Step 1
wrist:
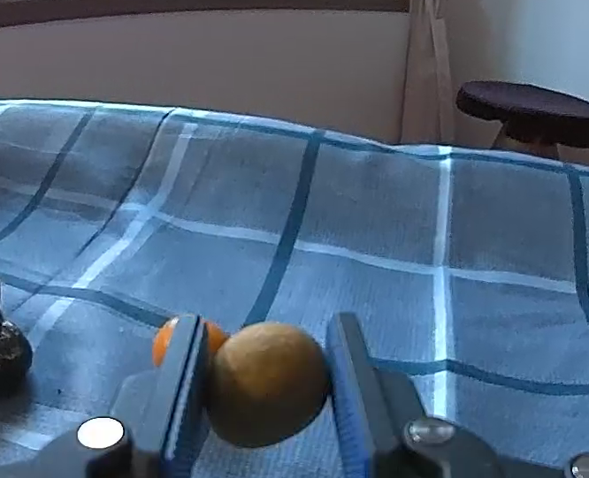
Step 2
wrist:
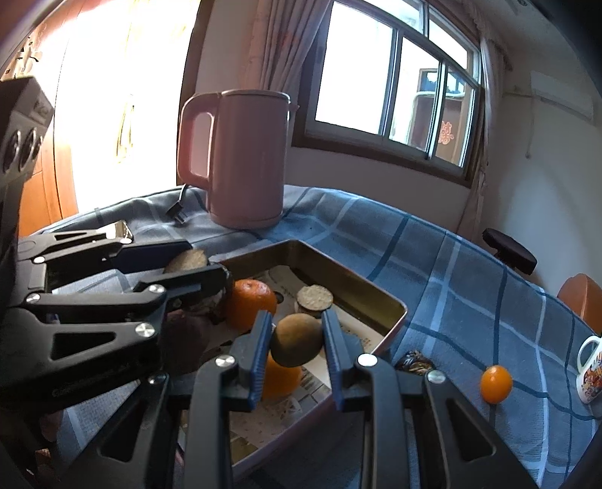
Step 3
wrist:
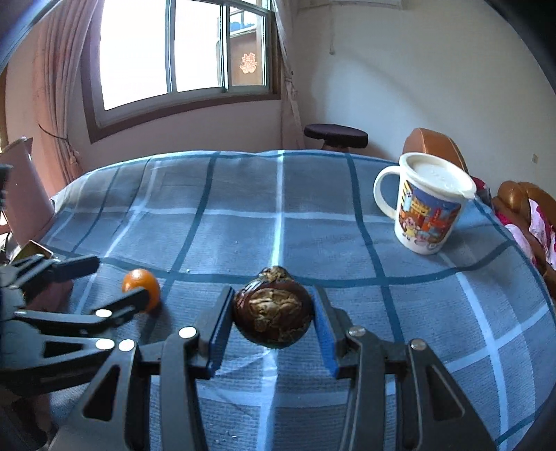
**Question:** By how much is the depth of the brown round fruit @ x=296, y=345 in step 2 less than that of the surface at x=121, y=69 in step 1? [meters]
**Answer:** 1.259

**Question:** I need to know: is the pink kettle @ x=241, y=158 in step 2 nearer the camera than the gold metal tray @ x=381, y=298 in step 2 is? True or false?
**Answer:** false

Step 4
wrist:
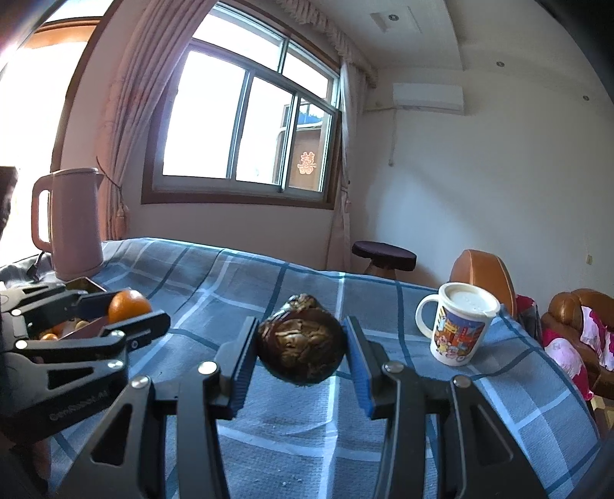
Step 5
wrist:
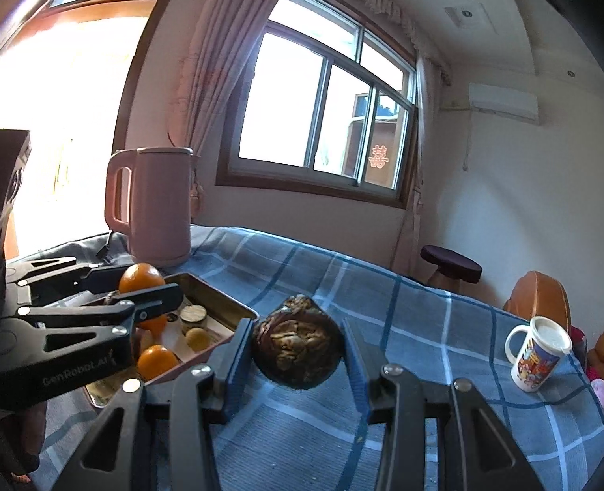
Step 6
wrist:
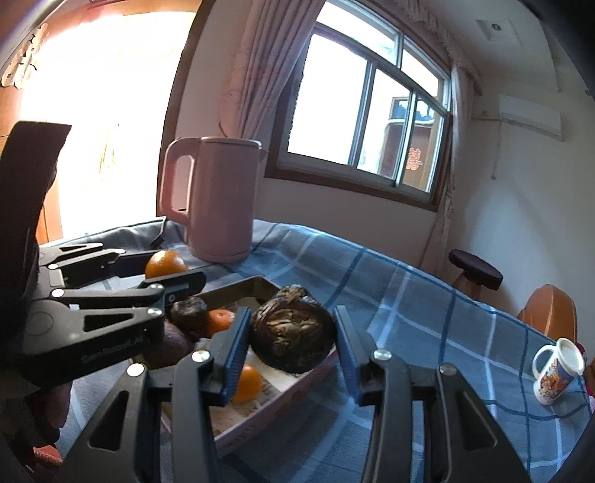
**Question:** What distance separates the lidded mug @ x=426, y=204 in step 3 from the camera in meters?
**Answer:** 0.167

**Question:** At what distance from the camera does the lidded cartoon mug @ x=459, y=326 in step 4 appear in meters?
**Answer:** 0.237

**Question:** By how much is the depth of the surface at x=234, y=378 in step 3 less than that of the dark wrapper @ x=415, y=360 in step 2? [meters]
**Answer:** 0.036

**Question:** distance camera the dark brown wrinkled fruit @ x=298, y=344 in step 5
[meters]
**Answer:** 0.094

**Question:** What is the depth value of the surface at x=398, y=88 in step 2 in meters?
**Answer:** 1.186

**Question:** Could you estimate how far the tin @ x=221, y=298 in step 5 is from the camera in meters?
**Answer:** 0.285

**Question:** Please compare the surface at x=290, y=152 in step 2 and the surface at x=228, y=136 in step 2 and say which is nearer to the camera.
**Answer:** surface at x=228, y=136 in step 2

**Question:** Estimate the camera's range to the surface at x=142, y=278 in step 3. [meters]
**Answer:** 0.150

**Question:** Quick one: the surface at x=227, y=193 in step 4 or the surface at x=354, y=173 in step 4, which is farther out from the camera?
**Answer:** surface at x=354, y=173 in step 4

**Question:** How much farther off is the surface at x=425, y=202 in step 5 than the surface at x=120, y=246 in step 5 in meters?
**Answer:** 1.961

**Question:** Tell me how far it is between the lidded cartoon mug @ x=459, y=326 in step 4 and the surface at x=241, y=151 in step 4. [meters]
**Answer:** 1.636

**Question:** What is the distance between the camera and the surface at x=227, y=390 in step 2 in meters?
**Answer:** 0.063

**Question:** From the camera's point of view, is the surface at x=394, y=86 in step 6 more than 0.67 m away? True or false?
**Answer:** true

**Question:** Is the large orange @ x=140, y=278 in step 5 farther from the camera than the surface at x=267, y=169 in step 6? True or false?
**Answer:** false

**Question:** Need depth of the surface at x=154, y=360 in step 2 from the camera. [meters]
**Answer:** 0.060

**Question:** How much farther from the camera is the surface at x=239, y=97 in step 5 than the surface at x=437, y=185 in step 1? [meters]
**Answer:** 0.664

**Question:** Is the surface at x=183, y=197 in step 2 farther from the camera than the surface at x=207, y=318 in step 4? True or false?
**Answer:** true

